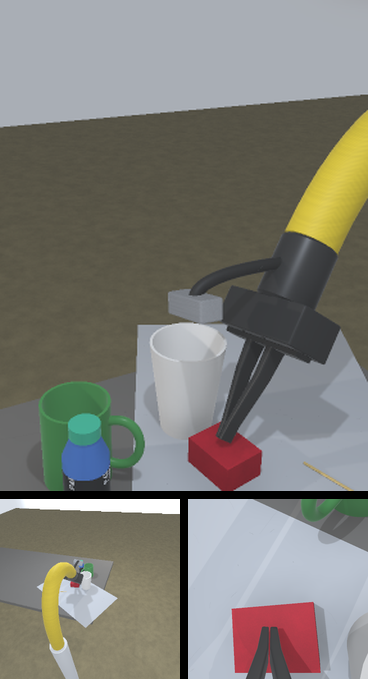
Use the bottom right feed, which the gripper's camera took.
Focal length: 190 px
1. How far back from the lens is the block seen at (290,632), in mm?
143
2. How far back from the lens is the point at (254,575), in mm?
187
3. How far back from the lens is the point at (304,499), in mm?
118
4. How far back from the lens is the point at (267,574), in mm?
185
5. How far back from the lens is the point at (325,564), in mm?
175
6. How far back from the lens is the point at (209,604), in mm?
193
